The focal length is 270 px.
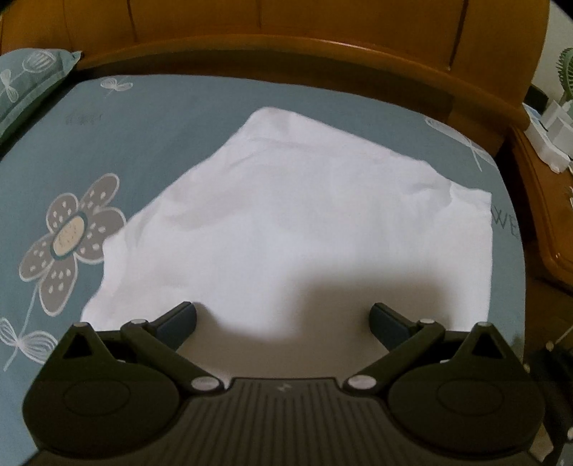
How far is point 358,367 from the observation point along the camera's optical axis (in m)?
0.135

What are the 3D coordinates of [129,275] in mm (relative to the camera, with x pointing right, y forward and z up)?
(-112, 165, -30)

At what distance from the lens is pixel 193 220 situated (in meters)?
0.184

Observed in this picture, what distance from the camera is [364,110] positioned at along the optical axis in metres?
0.294

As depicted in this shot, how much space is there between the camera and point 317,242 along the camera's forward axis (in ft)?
0.561

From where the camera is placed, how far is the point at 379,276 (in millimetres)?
161

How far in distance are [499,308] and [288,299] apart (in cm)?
18.8

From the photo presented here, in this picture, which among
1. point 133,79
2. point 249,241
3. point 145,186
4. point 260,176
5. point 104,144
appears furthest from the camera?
point 133,79

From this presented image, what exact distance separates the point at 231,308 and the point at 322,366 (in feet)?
0.210

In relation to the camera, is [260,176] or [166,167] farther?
[166,167]

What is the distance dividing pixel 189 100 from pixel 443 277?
367 mm

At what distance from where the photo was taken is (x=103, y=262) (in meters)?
0.188

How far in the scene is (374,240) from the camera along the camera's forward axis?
0.568 ft

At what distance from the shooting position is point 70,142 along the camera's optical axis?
0.291 metres

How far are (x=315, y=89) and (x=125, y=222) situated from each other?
29.0 cm

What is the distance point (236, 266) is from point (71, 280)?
0.539ft

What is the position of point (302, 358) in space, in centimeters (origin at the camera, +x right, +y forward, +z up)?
(1.0, 13.8, -7.1)

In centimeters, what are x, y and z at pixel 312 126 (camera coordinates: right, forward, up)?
(2.6, 22.5, 9.8)

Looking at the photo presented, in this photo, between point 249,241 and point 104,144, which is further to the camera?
point 104,144

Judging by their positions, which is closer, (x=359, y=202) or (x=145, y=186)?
(x=359, y=202)

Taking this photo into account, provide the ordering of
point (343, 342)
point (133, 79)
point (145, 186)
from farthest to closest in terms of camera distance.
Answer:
point (133, 79) > point (145, 186) > point (343, 342)

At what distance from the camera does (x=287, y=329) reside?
0.145m

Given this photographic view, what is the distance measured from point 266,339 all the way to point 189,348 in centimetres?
4.7
